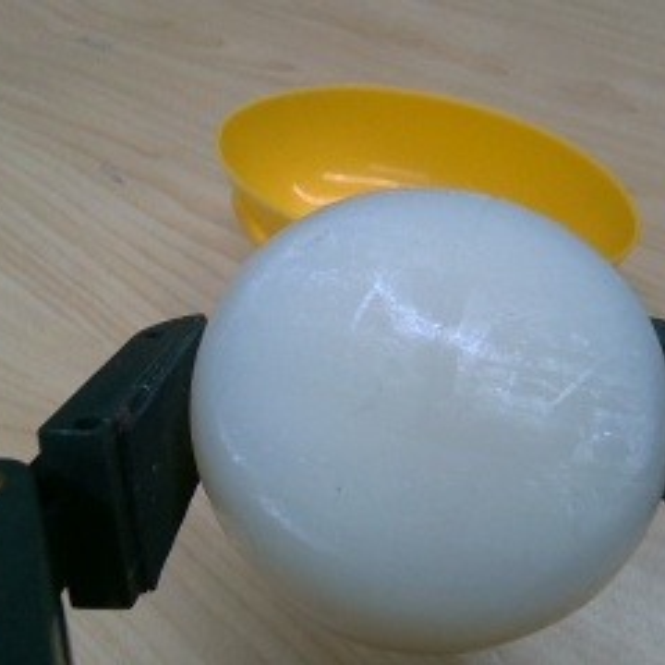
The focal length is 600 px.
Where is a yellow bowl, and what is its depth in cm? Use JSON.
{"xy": [317, 145], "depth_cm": 20.7}
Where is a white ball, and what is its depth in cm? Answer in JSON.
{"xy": [430, 380], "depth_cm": 7.4}
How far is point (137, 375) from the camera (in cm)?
7.8
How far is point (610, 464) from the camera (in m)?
0.073
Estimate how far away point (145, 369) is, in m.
0.079
